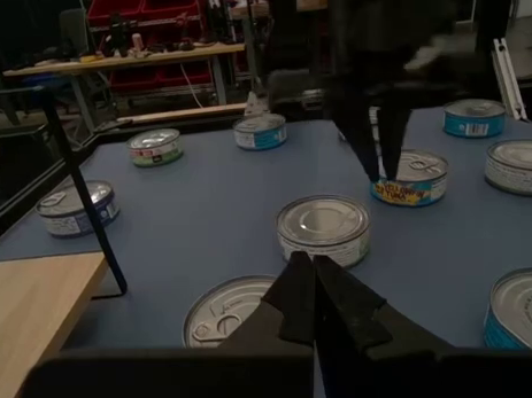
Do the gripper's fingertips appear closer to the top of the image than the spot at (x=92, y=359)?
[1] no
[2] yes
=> 2
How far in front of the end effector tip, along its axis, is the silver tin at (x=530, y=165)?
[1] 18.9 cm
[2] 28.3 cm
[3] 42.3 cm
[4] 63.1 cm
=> 2
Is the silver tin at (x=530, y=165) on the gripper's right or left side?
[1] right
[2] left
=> 1
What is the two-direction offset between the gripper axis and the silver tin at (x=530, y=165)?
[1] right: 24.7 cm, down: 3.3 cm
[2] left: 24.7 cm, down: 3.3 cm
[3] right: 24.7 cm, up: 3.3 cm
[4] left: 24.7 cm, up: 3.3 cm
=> 1
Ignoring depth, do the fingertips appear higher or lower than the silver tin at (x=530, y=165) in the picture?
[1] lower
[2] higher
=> 1
